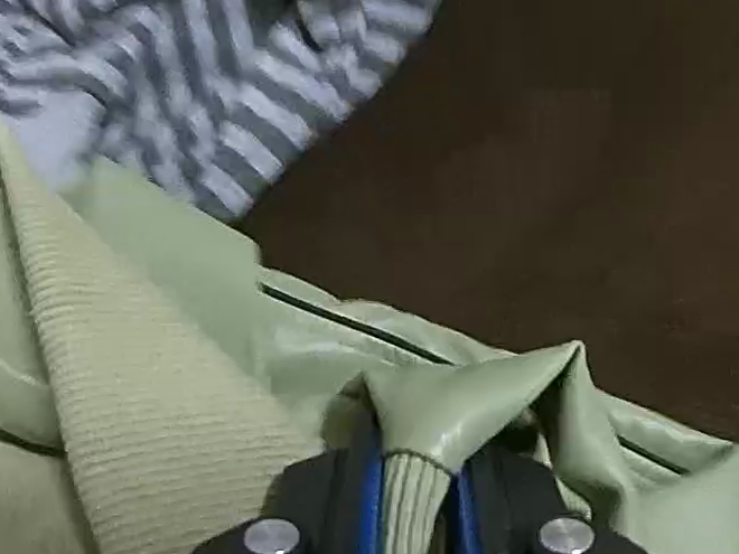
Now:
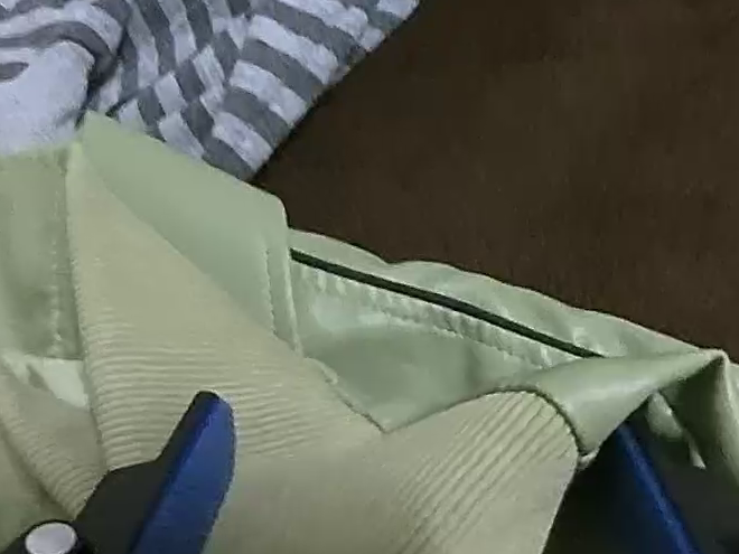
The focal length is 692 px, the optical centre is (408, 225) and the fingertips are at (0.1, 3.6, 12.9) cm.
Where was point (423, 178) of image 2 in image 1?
[377, 235]
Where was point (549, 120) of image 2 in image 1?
[485, 191]
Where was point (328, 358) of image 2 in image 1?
[286, 375]
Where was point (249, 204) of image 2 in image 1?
[230, 248]
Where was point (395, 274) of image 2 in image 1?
[343, 310]
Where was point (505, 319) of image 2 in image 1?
[430, 353]
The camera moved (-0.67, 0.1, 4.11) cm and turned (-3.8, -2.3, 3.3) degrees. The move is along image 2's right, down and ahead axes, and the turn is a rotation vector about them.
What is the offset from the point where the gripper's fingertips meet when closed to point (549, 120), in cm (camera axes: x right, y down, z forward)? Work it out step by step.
In image 1: (485, 191)
Lens distortion: small
Without the rotation = (485, 191) rotated by (3.8, 2.3, -3.3) degrees = (510, 139)
Disparity in x = 510 - 549 = -39 px
Pixels from centre = 510 - 408 = 102 px
Depth = (focal length * move right - pixels from centre * move ahead) / disparity = (692 * (-0.67) - 102 * 4.11) / (-39) = (-463.64 - 419.22) / (-39) = -882.86 / (-39) = 22.6 cm
Right of the camera = (x - centre x) * depth / focal length = (549 - 408) * 22.6 / 692 = 4.6 cm
Down from the camera = (y - centre y) * depth / focal length = (120 - 225) * 22.6 / 692 = -3.4 cm
From the fingertips = (right, down, depth) - fingertips = (4.6, -3.4, 22.6) - (0.1, 3.6, 12.9) = (4.5, -7.0, 9.7) cm
Between the fingers? no
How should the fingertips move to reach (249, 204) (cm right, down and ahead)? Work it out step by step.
In image 1: (230, 248)
Lens distortion: too large to triangulate
Depth by eye ~ 17.7 cm
Right of the camera = (x - centre x) * depth / focal length = (249 - 408) * 17.7 / 692 = -4.1 cm
Down from the camera = (y - centre y) * depth / focal length = (204 - 225) * 17.7 / 692 = -0.5 cm
From the fingertips = (right, down, depth) - fingertips = (-4.1, -0.5, 17.7) - (0.1, 3.6, 12.9) = (-4.2, -4.1, 4.8) cm
Between the fingers? no
